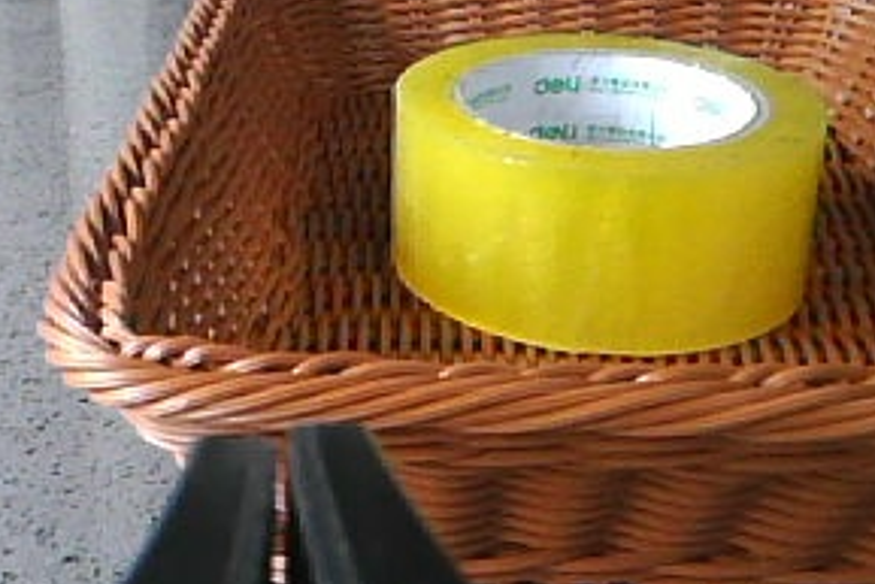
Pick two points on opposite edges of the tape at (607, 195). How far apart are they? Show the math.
True size ≈ 10.5 cm
Edges: (395, 188), (816, 199)
Size in the image = √((816 − 395)² + (199 − 188)²) = 421 px
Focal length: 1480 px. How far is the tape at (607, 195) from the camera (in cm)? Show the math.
Depth = focal length × true size ÷ size in the image = 1480 × 10.5 ÷ 421 = 36.9 cm
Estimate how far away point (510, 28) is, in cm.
54.5
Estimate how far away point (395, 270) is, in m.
0.418
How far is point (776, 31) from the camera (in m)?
0.538
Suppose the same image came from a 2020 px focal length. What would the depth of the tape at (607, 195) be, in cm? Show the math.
Depth = focal length × true size ÷ size in the image = 2020 × 10.5 ÷ 421 = 50.4 cm
